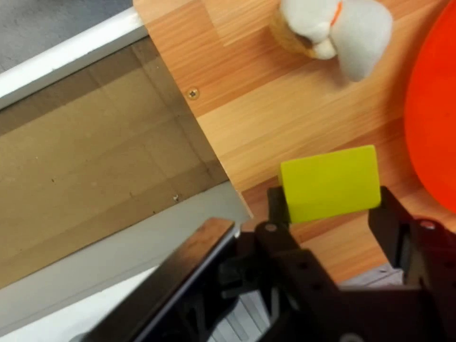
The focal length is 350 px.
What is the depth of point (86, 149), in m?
0.311
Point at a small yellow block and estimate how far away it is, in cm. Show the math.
Location: (328, 181)
Opposite edges: (284, 193), (378, 175)
Apparent size = √((378 − 284)² + (193 − 175)²) = 96 px
Real size ≈ 4.3 cm
Depth = focal length × real size ÷ apparent size = 350 × 4.3 ÷ 96 = 15.7 cm
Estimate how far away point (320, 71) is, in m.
0.211
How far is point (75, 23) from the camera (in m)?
0.691
